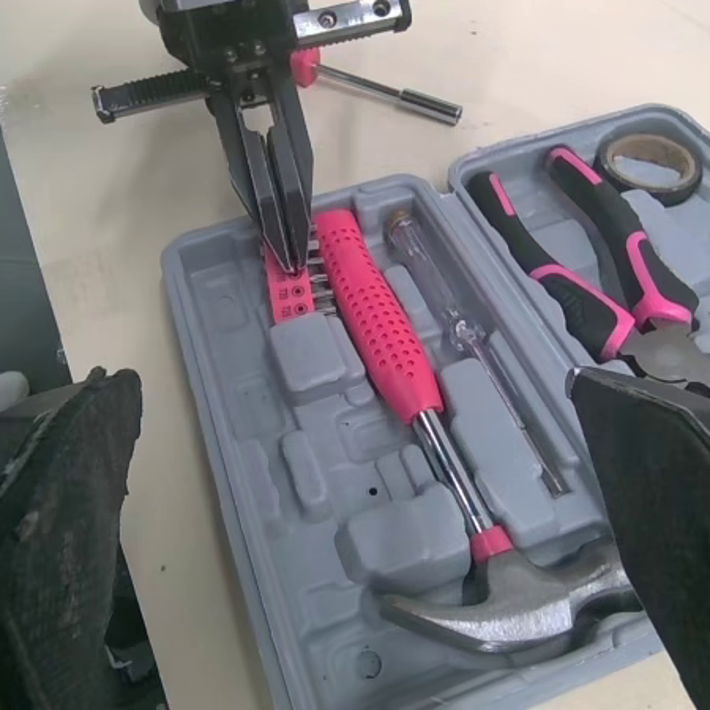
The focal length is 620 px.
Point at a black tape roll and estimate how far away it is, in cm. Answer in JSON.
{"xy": [652, 149], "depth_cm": 28.5}
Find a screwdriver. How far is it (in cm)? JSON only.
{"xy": [414, 98], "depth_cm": 32.8}
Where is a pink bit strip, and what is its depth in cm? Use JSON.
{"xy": [655, 306], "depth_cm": 22.6}
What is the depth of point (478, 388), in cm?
21.5
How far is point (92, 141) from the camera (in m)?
0.33
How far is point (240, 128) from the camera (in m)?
0.23
